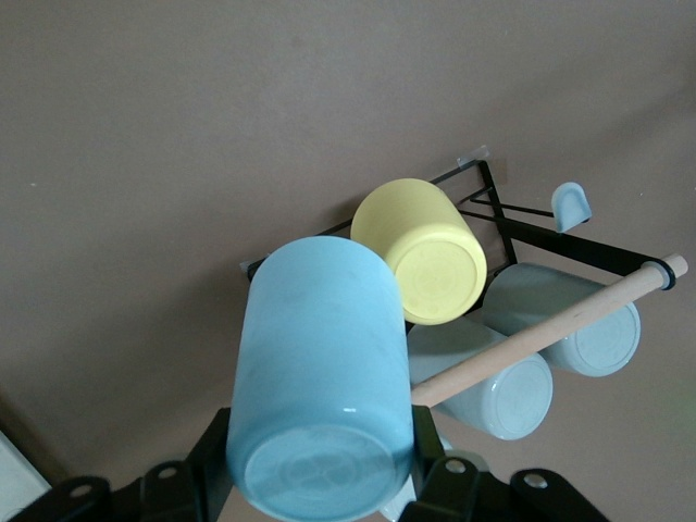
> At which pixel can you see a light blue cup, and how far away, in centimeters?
322,381, 12.2 cm
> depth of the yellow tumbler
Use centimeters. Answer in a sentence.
The yellow tumbler lies at roughly 21.3 cm from the camera.
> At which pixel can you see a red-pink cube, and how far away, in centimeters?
I can't answer that: there isn't a red-pink cube in the photo.
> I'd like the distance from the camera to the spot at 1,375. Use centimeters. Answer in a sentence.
From where the picture was taken, the spot at 1,375 is about 33.3 cm away.
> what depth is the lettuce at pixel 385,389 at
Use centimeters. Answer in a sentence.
I can't spot any lettuce.
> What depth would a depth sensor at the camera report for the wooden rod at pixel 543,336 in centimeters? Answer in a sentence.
The estimated depth of the wooden rod at pixel 543,336 from the camera is 22.7 cm.
